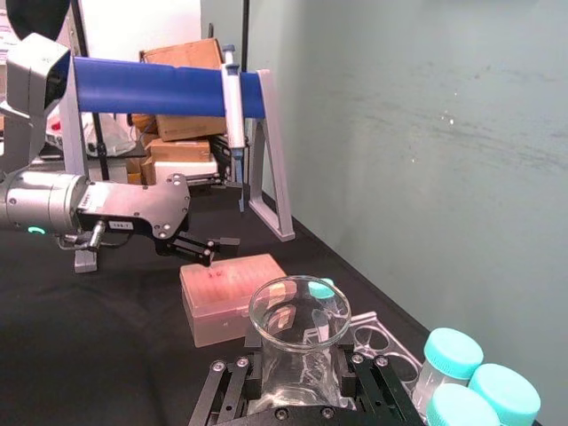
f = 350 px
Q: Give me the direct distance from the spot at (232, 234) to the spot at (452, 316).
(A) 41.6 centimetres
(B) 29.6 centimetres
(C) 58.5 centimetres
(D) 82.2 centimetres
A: (C) 58.5 centimetres
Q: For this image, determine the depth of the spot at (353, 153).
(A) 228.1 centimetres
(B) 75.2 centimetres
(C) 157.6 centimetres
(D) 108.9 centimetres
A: (D) 108.9 centimetres
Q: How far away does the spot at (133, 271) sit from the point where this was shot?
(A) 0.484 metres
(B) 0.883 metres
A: (A) 0.484 metres
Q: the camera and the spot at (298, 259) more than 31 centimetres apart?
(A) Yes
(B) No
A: (A) Yes
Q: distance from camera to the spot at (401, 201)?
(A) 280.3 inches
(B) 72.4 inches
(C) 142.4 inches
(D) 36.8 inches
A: (D) 36.8 inches
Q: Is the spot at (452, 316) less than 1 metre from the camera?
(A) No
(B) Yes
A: (B) Yes
